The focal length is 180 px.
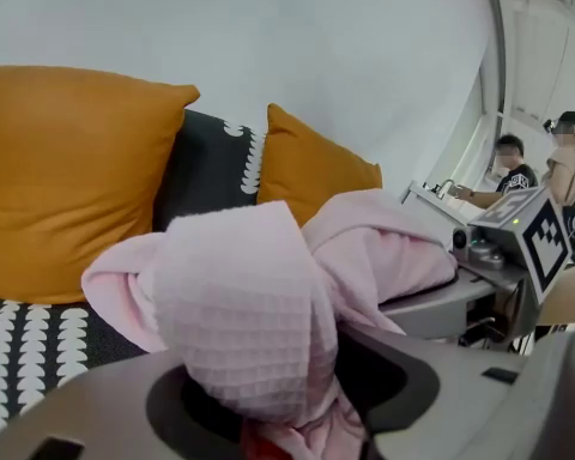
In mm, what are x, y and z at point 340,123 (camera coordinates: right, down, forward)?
(218, -438, 678)

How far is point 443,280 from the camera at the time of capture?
0.411 ft

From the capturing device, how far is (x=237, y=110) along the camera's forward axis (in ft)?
1.563

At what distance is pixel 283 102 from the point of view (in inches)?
20.88

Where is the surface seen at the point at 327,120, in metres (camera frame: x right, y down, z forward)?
(0.155, -0.426, 0.641)

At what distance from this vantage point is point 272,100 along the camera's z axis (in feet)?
1.682

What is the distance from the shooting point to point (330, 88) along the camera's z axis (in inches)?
22.09

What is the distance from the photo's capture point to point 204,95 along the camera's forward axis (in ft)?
1.351

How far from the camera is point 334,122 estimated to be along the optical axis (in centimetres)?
66.2

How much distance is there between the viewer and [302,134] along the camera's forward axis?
343 millimetres

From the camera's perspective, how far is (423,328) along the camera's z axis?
4.12 inches
